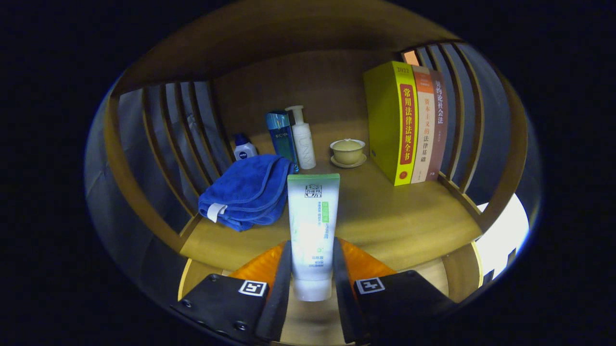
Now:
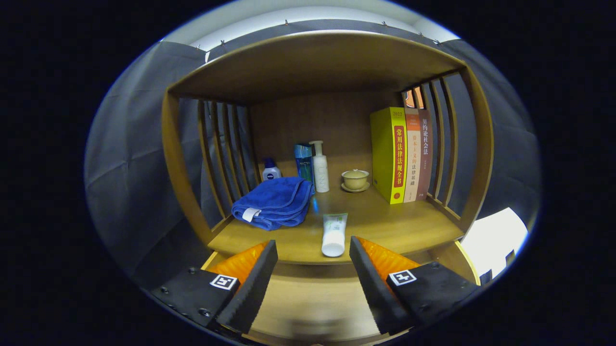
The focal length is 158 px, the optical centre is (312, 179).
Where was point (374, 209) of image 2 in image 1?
[374, 194]
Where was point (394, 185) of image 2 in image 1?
[401, 162]
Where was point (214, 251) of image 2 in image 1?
[189, 258]
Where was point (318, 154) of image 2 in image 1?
[299, 123]
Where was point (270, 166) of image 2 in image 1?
[242, 142]
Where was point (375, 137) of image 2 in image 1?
[371, 100]
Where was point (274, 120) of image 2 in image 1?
[242, 88]
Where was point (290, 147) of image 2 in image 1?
[263, 117]
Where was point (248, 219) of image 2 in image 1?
[213, 219]
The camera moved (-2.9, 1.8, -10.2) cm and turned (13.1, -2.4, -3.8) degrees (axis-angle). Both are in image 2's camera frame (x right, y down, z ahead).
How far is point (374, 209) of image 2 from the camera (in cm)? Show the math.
In image 1: (374, 194)
Lens distortion: too large to triangulate
Depth by eye ≈ 35.7 cm
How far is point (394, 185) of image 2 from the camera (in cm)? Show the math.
In image 1: (401, 162)
Lens distortion: too large to triangulate
Depth by eye ≈ 35.2 cm
